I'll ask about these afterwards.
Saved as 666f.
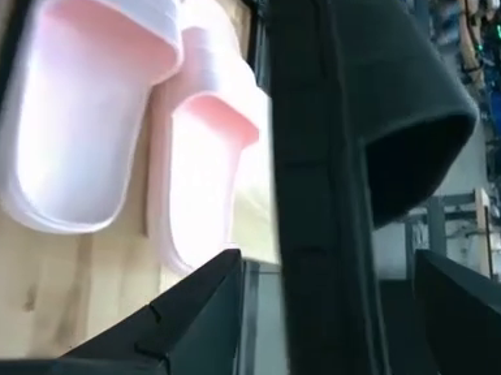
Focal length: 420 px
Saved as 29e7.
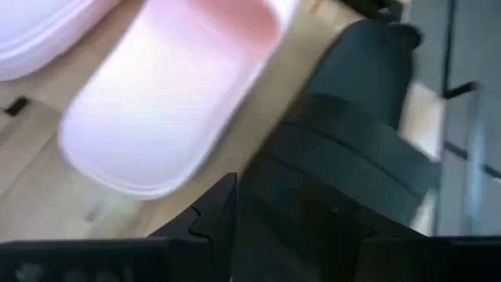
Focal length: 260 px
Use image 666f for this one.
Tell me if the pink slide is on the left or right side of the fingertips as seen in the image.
Left.
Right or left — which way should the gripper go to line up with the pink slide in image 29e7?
Left.
